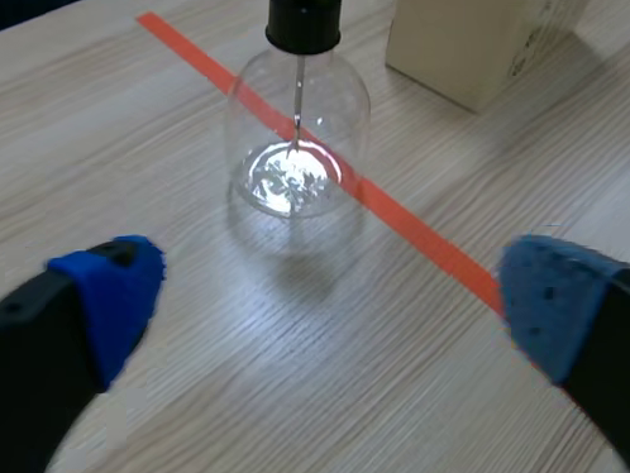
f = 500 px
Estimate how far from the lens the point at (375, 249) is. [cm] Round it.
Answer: ~33 centimetres
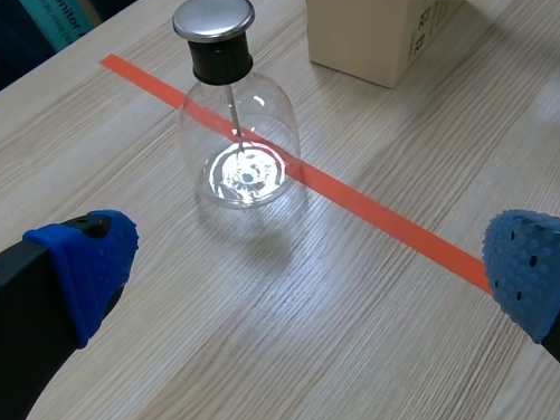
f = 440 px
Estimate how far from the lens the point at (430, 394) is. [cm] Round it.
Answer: ~27 centimetres
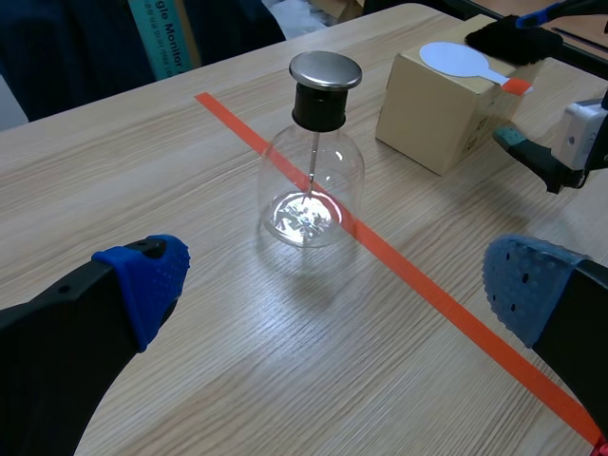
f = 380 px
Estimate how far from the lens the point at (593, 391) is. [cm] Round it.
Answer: ~8 centimetres
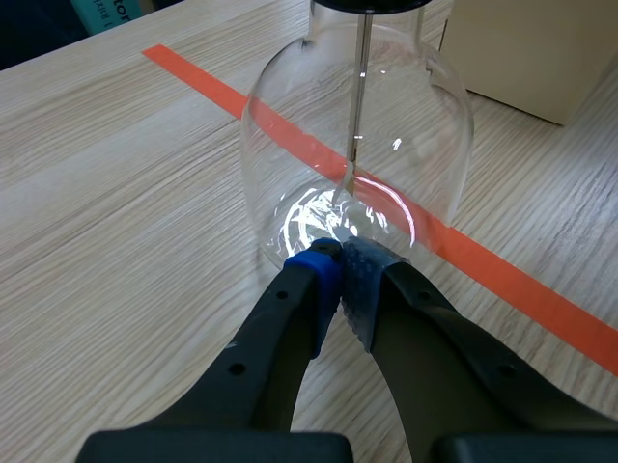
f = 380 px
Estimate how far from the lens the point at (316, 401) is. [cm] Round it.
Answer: ~15 centimetres
